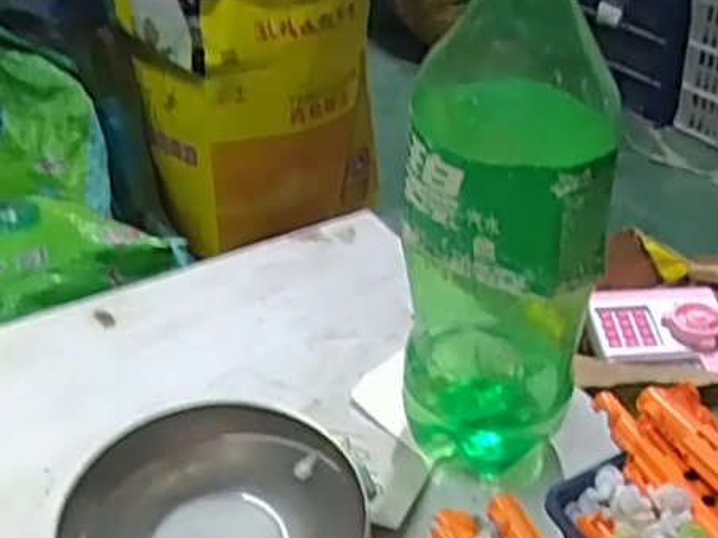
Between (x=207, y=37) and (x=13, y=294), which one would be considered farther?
(x=207, y=37)

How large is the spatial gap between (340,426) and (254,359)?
0.306ft

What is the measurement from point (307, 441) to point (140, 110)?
0.81 meters

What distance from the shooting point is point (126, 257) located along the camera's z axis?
0.75 m

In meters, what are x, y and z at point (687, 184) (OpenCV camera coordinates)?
(0.704, -0.182, 1.856)

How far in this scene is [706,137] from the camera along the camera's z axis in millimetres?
2045

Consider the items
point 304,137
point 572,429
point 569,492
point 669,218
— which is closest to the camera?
point 569,492

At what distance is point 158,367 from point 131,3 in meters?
0.61

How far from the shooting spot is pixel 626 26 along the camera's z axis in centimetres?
211.7

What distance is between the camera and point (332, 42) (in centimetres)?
111.5

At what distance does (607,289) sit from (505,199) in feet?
1.51

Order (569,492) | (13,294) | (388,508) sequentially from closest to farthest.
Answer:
(569,492), (388,508), (13,294)

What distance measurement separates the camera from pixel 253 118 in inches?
44.43

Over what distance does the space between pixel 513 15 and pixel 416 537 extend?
0.29m

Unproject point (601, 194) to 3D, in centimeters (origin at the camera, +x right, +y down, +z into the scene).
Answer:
(11.7, -3.6, 42.2)

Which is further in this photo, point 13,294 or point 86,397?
point 13,294

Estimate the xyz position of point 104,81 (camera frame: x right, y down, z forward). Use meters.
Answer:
(-0.297, -0.220, 1.089)

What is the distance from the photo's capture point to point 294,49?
1.09m

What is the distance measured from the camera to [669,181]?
187.8 centimetres

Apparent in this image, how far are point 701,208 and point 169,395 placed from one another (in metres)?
1.53

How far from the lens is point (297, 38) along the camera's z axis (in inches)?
42.76

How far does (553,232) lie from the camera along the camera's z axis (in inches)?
16.57
